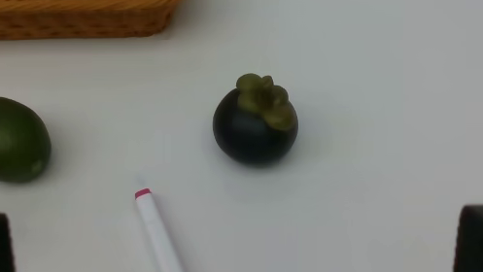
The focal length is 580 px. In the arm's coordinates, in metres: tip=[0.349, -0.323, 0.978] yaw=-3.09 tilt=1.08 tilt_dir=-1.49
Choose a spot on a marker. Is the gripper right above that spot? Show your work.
Marker: at (166, 247)
Spot straight below the gripper: below the image
Error right in the image ≈ -0.049 m
Error up in the image ≈ 0.113 m
Image right, in the arm's axes = (cos(yaw), sin(yaw)) = (cos(-3.09), sin(-3.09)) = (-0.999, -0.052)
Image up, in the arm's axes = (-sin(yaw), cos(yaw)) = (0.052, -0.999)
Move = error right × image right + error up × image up = -0.049 × (-0.999, -0.052) + 0.113 × (0.052, -0.999) = (0.055, -0.110) m
Goal = tip + move = (0.349, -0.323) + (0.055, -0.110) = (0.404, -0.433) m
Distance to move = √(0.055² + (-0.110)²) = 0.123 m
Lined up (within 0.02 m)? 0.123 ≥ 0.02, so no
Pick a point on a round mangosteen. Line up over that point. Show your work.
Round mangosteen: at (256, 126)
Spot straight below the gripper: below the image
Error right in the image ≈ 0.012 m
Error up in the image ≈ 0.184 m
Image right, in the arm's axes = (cos(yaw), sin(yaw)) = (cos(-3.09), sin(-3.09)) = (-0.999, -0.052)
Image up, in the arm's axes = (-sin(yaw), cos(yaw)) = (0.052, -0.999)
Move = error right × image right + error up × image up = 0.012 × (-0.999, -0.052) + 0.184 × (0.052, -0.999) = (-0.002, -0.184) m
Goal = tip + move = (0.349, -0.323) + (-0.002, -0.184) = (0.347, -0.507) m
Distance to move = √((-0.002)² + (-0.184)²) = 0.184 m
Lined up to begin with (within 0.02 m)? 0.184 ≥ 0.02, so no
